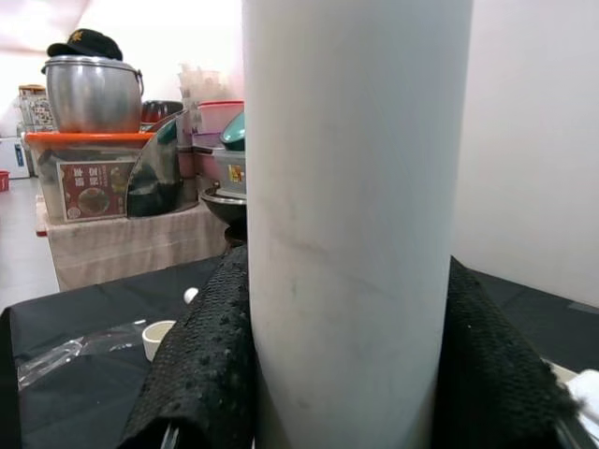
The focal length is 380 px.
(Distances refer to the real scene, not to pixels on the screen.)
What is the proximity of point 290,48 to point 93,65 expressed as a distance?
1325 millimetres

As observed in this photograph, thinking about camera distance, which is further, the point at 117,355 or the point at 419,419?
the point at 117,355

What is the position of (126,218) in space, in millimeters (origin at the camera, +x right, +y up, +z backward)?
(-578, 18, -1236)

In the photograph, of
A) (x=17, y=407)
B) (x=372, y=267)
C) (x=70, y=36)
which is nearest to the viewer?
(x=372, y=267)

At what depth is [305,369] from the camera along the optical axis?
60mm

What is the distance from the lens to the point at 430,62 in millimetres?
64

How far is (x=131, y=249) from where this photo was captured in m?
1.231

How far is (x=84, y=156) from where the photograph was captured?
115.9cm

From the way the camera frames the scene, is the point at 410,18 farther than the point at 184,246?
No

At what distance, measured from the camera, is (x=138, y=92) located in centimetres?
126.2

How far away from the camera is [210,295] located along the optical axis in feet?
0.229

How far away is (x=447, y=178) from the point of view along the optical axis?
0.062 meters

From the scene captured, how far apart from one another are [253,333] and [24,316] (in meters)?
0.769

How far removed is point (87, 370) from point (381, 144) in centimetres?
58.6

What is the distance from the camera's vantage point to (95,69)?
3.741 ft

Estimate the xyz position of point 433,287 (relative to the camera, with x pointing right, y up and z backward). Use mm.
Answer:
(21, -10, -61)

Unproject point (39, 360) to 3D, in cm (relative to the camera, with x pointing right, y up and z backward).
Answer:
(-37.3, -19.3, -53.4)

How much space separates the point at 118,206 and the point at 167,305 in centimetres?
68.6

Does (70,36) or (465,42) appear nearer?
(465,42)

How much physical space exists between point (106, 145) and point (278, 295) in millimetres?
1306

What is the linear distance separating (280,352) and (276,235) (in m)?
0.019

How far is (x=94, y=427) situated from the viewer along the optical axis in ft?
1.396

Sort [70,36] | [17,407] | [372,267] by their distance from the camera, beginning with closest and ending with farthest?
1. [372,267]
2. [17,407]
3. [70,36]
